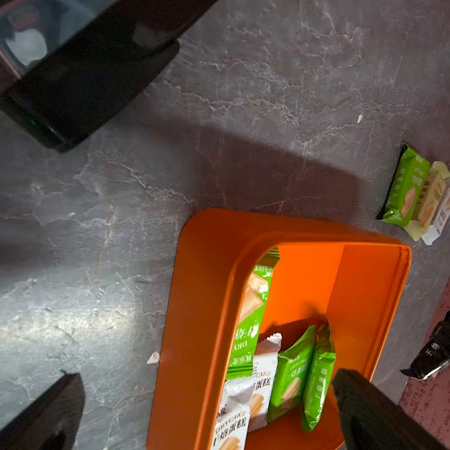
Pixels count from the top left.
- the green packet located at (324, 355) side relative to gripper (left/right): right
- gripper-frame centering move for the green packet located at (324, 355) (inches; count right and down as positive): (+3.9, +4.2)
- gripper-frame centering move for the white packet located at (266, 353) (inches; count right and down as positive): (+1.8, +3.5)
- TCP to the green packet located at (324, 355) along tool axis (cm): 10.1
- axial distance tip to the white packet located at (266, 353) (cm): 9.0
